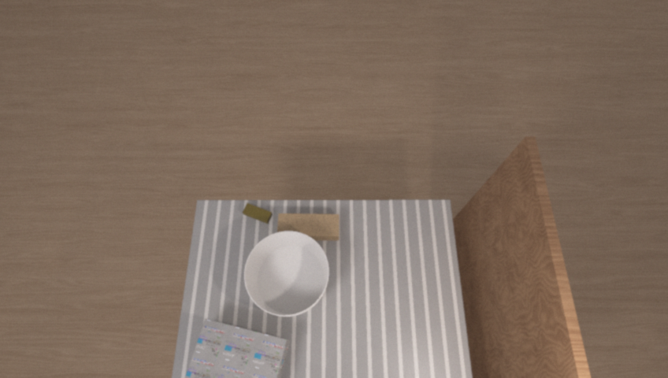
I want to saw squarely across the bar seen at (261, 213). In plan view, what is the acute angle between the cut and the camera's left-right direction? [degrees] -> 68
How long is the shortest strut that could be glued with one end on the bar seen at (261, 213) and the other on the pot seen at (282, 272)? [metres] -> 0.073
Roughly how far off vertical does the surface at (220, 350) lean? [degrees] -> 90
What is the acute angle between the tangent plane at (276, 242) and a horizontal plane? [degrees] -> 83
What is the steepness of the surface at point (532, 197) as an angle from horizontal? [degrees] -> 90
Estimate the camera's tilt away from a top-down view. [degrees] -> 23
